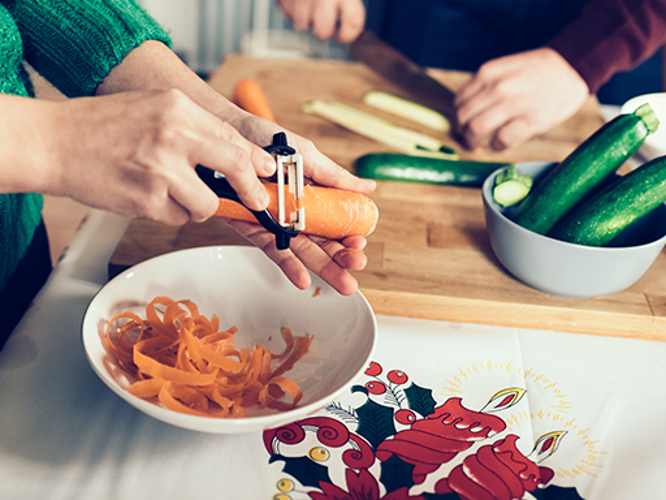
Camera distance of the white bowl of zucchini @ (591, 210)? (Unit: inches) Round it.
Depth: 21 in.
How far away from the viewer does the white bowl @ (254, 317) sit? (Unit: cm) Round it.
The white bowl @ (254, 317) sits about 52 cm away.
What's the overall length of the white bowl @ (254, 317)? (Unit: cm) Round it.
Around 20 cm long.
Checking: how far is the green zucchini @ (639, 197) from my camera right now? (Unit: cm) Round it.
Maybe 54 cm.
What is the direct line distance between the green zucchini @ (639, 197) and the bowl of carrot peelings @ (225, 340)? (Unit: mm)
roughly 321 mm
